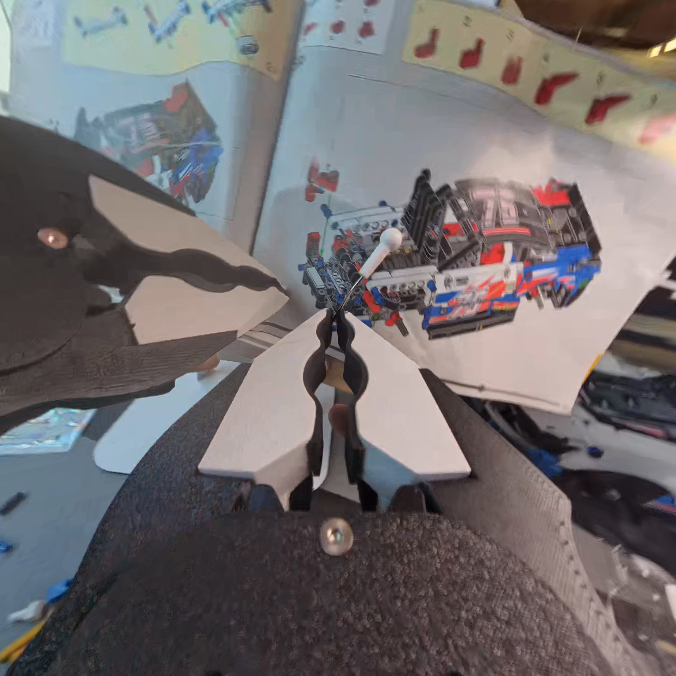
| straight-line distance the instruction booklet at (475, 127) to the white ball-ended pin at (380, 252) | 81 mm. |
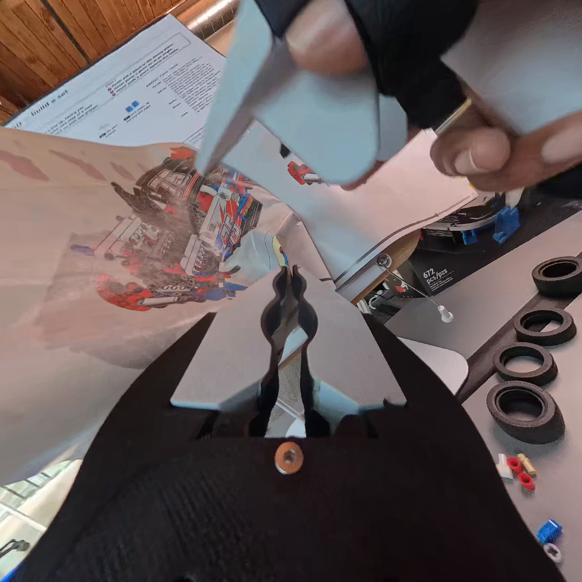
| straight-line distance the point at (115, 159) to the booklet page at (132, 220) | 44 mm. |
